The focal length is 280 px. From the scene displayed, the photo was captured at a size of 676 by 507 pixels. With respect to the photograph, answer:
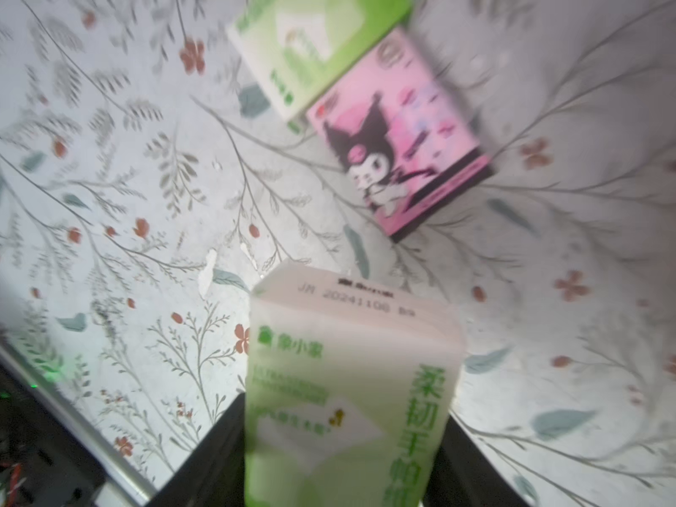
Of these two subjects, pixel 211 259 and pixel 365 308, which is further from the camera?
pixel 211 259

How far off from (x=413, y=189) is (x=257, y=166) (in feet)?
0.309

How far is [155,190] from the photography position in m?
0.182

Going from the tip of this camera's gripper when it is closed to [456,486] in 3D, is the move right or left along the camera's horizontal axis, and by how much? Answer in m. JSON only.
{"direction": "right", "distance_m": 0.028}

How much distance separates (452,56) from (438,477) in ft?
0.539

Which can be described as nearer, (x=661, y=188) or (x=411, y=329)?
(x=411, y=329)

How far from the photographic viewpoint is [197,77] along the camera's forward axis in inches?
6.67

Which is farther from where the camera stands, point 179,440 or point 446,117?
point 179,440

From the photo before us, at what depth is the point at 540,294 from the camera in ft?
0.475

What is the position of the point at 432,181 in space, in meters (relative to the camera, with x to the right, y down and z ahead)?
(0.041, -0.029, 0.123)

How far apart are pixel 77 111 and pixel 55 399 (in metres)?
0.200

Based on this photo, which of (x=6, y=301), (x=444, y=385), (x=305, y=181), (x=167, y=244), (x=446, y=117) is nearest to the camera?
(x=444, y=385)

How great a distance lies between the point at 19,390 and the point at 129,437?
3.88 inches

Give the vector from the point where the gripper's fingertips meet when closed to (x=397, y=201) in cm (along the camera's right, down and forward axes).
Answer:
(2.7, -7.1, 3.0)

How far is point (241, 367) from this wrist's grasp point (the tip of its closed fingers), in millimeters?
107

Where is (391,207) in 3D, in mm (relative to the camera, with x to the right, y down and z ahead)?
(24, -20, 127)

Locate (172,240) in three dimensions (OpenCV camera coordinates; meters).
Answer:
(-0.108, -0.008, 0.183)

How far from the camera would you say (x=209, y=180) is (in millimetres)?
174

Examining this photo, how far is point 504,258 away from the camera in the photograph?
0.146 metres

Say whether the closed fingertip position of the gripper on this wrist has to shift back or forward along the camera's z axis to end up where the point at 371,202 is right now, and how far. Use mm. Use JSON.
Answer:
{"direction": "forward", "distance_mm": 34}

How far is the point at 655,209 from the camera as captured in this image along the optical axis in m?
0.132

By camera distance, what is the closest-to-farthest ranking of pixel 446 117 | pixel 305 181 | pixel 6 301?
pixel 446 117 < pixel 305 181 < pixel 6 301

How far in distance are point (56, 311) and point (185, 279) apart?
0.376 feet

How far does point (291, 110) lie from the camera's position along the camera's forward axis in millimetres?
133

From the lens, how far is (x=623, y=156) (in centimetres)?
13.2

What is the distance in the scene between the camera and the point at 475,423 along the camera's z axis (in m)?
0.157
